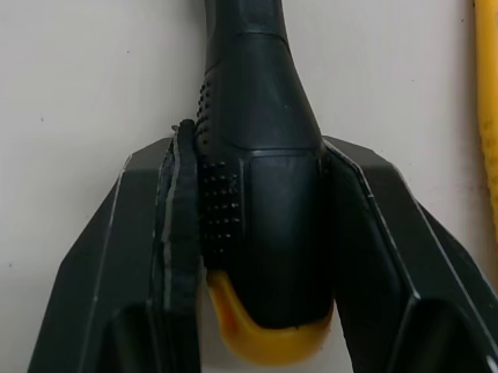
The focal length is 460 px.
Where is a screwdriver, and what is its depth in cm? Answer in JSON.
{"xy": [258, 137], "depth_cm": 8.0}
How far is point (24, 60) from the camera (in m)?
0.109
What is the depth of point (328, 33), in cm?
11.8
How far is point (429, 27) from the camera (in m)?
0.119
